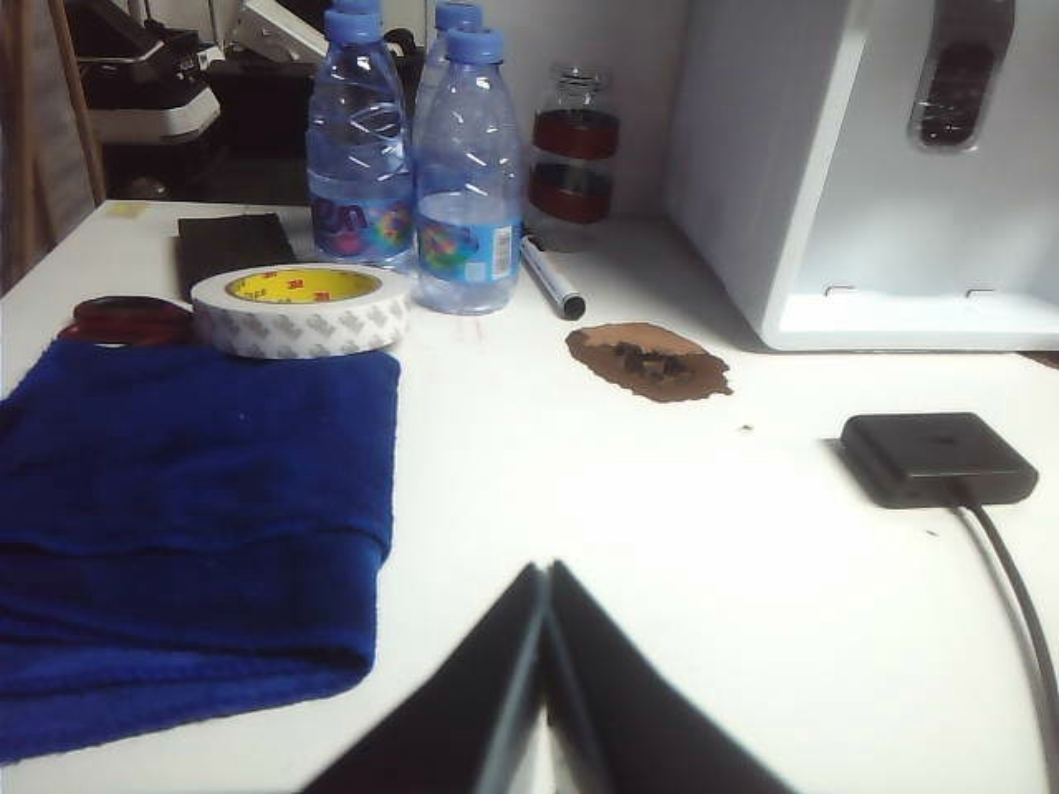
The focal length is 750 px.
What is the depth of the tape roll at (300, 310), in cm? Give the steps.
Real span ≈ 11.2 cm
Opposite edges: (194, 311), (409, 311)
Span in pixels = 409 - 194 = 215 px
Depth = focal length × real span / span in pixels = 750 × 11.2 / 215 = 39.1 cm
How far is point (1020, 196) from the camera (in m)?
0.47
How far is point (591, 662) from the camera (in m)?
0.07
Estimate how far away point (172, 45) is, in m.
2.37
